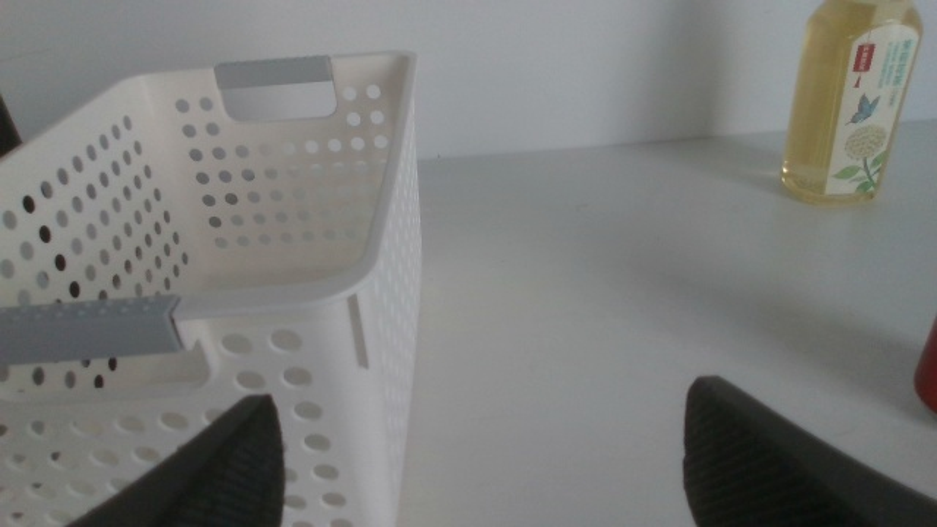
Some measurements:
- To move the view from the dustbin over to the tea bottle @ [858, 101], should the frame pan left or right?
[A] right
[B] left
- A
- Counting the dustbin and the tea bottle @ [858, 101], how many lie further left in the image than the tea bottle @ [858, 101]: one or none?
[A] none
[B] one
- B
